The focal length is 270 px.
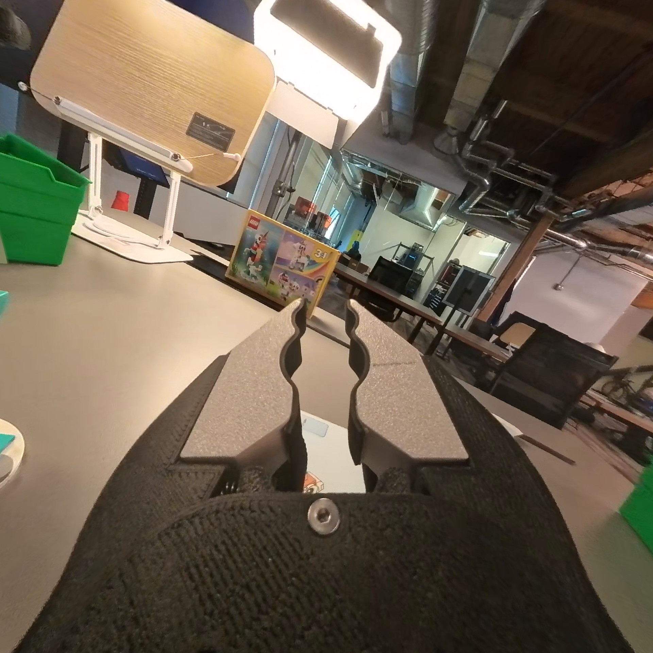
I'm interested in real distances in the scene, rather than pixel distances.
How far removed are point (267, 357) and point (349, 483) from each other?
152mm

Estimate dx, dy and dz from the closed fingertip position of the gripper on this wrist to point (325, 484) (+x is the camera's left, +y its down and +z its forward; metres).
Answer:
(0.000, 0.124, 0.038)

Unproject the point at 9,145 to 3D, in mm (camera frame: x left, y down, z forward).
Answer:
(415, -237, 359)

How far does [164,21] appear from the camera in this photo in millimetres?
433

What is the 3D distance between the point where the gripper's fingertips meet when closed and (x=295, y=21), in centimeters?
49.3

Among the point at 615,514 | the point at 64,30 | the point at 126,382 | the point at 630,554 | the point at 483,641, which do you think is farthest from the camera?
the point at 64,30

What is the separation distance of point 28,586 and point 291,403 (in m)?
0.124

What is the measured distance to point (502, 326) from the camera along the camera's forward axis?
7.718ft

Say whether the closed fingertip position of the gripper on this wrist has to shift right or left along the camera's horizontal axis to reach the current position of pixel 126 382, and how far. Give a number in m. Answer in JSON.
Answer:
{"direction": "left", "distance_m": 0.149}

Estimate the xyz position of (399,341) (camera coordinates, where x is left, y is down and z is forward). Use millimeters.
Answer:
(-27, 6, 101)

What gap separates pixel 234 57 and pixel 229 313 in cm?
41.5

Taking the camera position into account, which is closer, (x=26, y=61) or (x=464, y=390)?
(x=464, y=390)

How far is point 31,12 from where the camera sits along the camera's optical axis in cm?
90.1

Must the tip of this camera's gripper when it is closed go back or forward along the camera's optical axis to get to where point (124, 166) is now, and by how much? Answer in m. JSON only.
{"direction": "forward", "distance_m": 1.128}

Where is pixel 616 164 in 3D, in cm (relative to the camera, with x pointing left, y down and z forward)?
(-317.1, -176.6, 299.2)

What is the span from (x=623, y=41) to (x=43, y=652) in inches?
166.36

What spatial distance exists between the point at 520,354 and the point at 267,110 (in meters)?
1.932

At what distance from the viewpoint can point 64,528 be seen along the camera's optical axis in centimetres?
11.7

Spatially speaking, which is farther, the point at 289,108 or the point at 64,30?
the point at 289,108

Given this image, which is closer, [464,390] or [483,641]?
[483,641]

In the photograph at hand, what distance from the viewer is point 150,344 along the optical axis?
255 mm

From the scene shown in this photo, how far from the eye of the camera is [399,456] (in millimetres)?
65

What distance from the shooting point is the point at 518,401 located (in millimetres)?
1849

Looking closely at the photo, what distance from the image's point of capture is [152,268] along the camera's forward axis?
431 millimetres

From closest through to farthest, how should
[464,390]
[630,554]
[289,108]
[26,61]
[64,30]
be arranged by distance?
[464,390] → [630,554] → [64,30] → [289,108] → [26,61]

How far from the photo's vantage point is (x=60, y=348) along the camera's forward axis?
0.206m

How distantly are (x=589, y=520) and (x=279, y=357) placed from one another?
431 mm
